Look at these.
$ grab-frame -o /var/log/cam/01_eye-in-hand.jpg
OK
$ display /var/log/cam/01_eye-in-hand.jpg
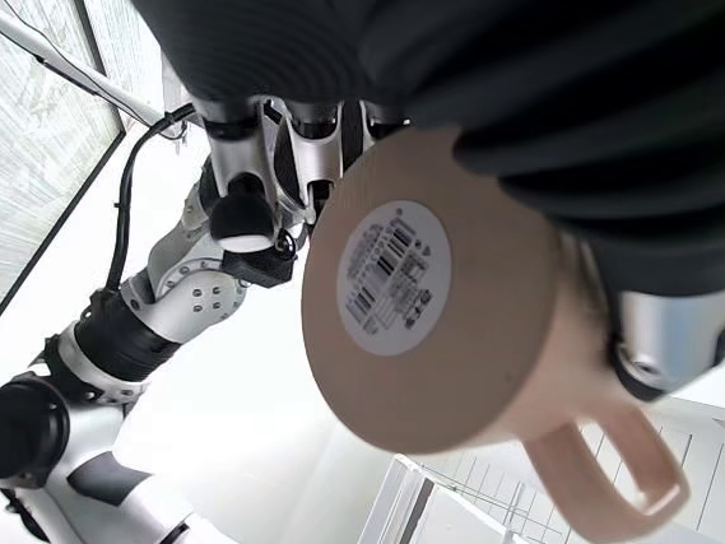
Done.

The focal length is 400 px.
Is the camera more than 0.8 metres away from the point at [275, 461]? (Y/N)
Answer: Y
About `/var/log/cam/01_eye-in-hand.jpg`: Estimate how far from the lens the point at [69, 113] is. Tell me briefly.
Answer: Estimated at 1.66 metres.
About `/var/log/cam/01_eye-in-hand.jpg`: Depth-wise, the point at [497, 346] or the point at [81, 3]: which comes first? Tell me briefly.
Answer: Should be the point at [497, 346].
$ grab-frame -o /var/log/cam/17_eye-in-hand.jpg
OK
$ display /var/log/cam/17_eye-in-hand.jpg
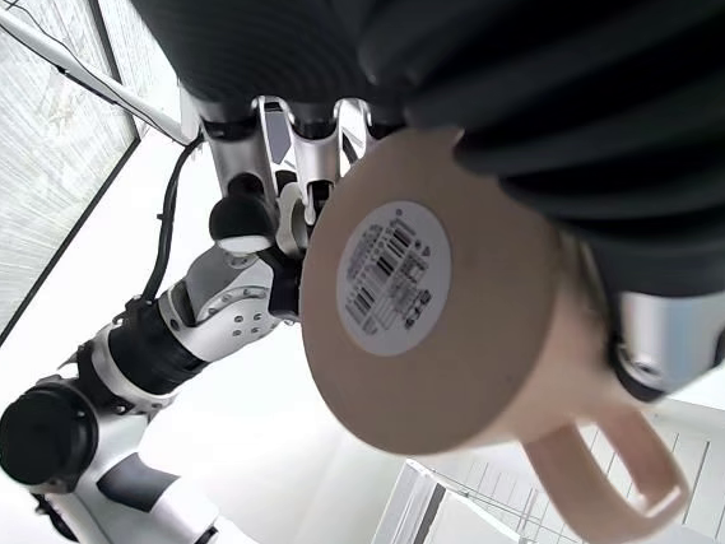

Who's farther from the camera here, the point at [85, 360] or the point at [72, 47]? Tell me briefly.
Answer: The point at [72, 47], it's more distant.
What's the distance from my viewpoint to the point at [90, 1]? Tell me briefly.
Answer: I'd estimate 1.36 metres.
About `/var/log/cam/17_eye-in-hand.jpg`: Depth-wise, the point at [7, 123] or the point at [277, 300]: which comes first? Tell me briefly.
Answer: Looks like the point at [277, 300].
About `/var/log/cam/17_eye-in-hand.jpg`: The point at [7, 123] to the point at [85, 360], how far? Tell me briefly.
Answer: Around 1.39 metres, point to point.
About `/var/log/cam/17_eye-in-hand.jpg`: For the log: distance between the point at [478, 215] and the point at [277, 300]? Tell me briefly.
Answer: About 0.18 metres apart.
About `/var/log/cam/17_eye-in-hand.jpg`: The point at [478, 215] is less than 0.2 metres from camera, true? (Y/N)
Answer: Y
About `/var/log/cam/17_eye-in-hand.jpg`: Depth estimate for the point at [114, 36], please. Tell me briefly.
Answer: It's roughly 1.58 metres from the lens.
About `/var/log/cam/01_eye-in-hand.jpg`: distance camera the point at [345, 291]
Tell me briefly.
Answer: Around 0.11 metres.
